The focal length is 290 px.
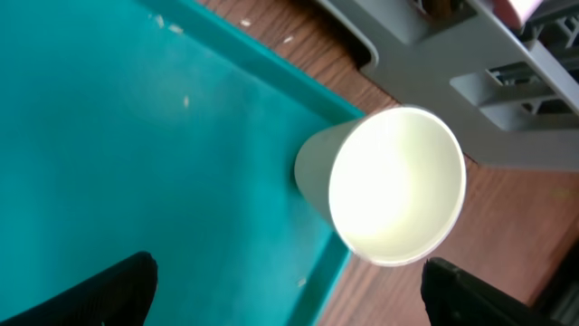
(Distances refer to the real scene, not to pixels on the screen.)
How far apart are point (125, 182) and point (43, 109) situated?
0.059 meters

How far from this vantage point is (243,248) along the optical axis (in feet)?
0.674

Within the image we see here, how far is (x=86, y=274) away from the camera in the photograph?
0.587 feet

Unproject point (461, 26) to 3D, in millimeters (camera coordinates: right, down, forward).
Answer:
(80, -64, 136)

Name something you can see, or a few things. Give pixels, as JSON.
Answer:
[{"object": "small white cup", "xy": [390, 185]}]

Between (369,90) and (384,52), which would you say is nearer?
(384,52)

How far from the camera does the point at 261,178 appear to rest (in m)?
0.204

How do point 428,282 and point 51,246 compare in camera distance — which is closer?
point 428,282

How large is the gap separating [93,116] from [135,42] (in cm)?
5.0

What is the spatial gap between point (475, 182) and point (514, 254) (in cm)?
9.4

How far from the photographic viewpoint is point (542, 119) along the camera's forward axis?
17.8 centimetres

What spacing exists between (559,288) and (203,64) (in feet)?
1.318

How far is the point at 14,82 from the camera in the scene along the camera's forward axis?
15.9 centimetres

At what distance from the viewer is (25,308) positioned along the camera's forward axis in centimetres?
17.2

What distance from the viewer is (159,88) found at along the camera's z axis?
180mm

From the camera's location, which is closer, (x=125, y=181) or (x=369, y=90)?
(x=125, y=181)

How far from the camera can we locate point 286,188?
0.689ft

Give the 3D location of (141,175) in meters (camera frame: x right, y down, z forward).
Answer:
(-0.093, 0.007, 0.182)
